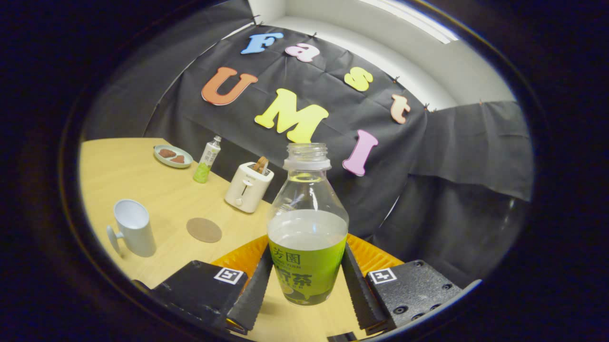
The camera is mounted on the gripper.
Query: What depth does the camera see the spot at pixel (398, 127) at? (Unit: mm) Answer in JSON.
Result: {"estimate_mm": 910}
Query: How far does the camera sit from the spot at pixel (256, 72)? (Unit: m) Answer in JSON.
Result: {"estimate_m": 0.701}
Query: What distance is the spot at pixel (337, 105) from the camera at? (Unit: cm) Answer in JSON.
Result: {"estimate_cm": 84.5}
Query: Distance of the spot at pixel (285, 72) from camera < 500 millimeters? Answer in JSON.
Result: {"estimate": false}
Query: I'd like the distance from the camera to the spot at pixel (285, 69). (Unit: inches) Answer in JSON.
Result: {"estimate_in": 29.3}
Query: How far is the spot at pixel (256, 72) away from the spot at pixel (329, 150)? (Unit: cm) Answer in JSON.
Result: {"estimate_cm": 73.1}
